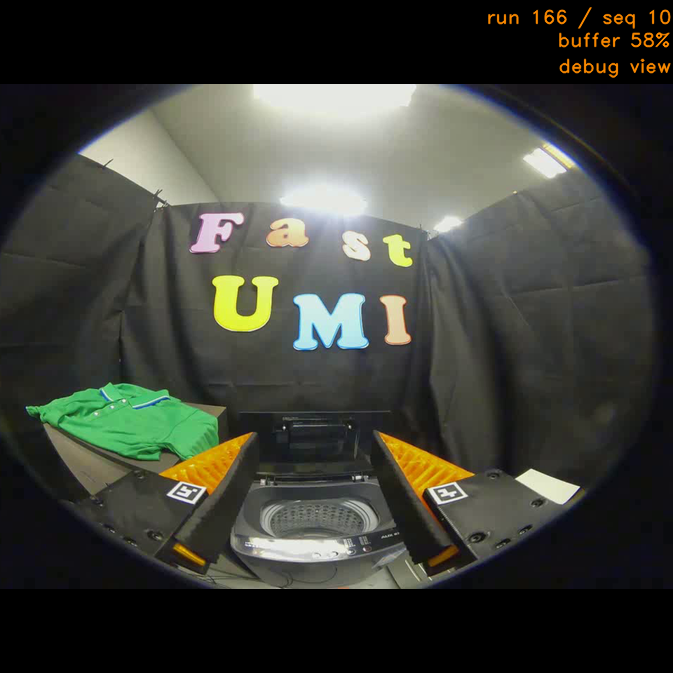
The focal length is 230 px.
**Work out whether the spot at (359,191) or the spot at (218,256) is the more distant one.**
The spot at (359,191).

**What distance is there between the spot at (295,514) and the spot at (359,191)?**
123.7 inches.

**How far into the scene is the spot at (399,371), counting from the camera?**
45.7 inches.

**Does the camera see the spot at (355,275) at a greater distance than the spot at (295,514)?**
Yes.

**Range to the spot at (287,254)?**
44.1 inches.

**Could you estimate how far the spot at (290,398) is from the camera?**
39.1 inches.

